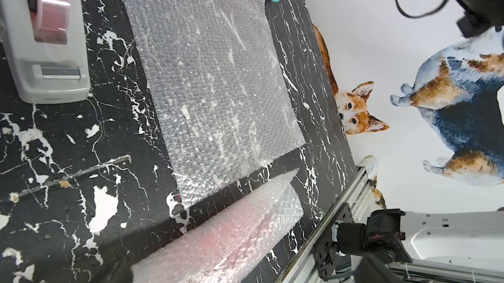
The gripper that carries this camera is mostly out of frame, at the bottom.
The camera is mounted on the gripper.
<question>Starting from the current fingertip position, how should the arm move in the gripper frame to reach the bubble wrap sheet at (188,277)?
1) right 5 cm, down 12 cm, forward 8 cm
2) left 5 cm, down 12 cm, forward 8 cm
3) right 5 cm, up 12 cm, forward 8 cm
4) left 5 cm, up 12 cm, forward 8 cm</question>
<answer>2)</answer>
